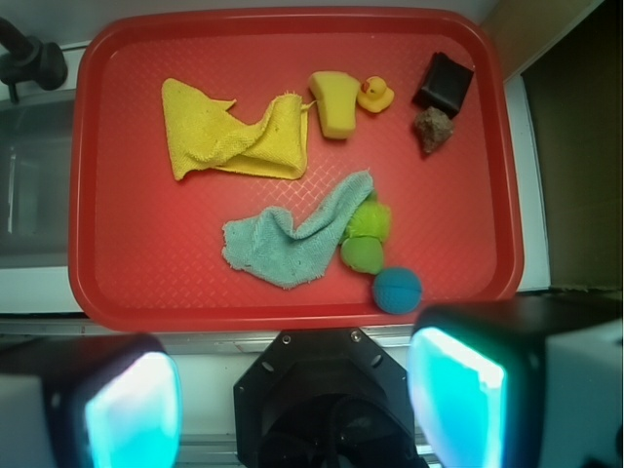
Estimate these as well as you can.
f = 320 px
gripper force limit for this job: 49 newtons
Question: Depth of the yellow terry cloth at <229, 136> from the viewer in cm? Number only.
Answer: 26.7

Question: quick q: the red tray at <126, 282> under 20 centimeters from the cam? Yes or no?
Answer: No.

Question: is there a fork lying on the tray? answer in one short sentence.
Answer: no, there's no fork on the tray.

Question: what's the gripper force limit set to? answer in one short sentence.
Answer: the gripper force limit is 49 newtons.

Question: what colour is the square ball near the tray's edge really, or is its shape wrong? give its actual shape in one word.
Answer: round

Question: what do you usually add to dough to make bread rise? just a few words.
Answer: yeast, or sourdough starter

Question: From this vantage point, how far off is the light blue cloth at <289, 240> in cm? Number only.
Answer: 27.4

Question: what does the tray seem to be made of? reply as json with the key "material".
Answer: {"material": "plastic"}

